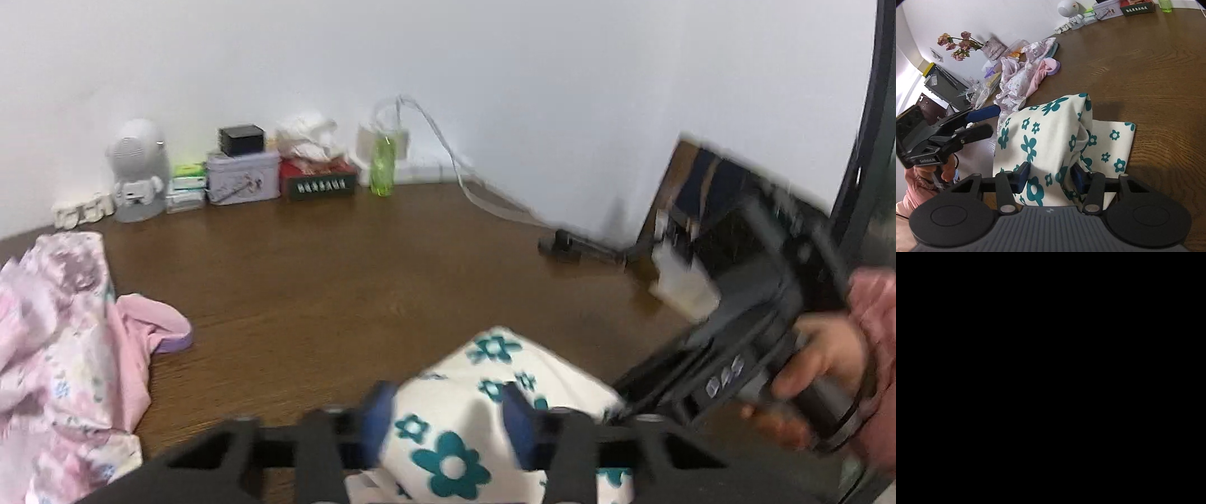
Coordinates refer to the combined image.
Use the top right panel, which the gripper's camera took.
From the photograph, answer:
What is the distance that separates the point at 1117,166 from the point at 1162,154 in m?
0.055

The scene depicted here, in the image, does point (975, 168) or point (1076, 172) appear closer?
point (1076, 172)

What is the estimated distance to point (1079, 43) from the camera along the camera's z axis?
37.1 centimetres

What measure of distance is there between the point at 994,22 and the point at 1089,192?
1.023 metres

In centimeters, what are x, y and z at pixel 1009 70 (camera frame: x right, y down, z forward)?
(-12.4, -18.4, 39.3)

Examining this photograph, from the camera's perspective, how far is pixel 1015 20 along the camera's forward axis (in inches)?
24.33

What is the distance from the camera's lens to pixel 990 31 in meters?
0.776

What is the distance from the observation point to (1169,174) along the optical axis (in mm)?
106

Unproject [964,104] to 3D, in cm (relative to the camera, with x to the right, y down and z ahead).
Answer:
(-180.7, -57.7, 256.1)

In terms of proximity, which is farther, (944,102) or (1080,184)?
(944,102)

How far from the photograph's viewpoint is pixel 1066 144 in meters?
0.114

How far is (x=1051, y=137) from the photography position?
0.400 ft

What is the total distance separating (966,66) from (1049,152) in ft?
7.202

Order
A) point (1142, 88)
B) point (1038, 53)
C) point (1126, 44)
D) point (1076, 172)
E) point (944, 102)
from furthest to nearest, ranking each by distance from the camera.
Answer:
point (944, 102)
point (1038, 53)
point (1126, 44)
point (1142, 88)
point (1076, 172)

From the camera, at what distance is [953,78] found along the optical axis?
2526 millimetres

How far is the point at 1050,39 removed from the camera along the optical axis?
1.479 feet

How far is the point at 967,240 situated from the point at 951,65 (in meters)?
2.825

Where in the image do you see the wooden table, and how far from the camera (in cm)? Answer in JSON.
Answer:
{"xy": [1148, 58], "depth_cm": 18.4}
